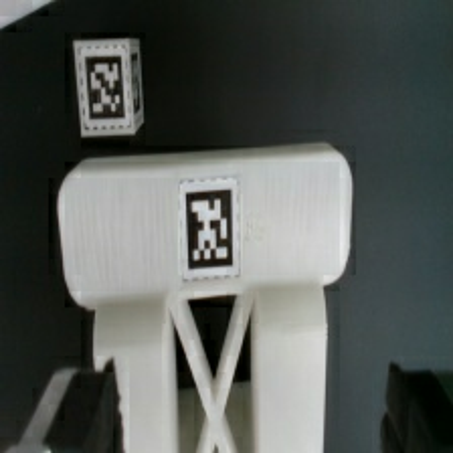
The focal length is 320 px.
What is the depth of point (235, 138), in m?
0.223
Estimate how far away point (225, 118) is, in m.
0.220
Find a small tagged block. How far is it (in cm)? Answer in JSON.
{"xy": [108, 71], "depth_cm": 18.2}
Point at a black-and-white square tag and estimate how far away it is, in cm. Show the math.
Position in the image: (209, 209)
Edges: (180, 228), (237, 228)
Size in pixels = 237 − 180 = 57 px
Real size ≈ 2.5 cm
Depth = focal length × real size / size in pixels = 320 × 2.5 / 57 = 14.0 cm
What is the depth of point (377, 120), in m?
0.228
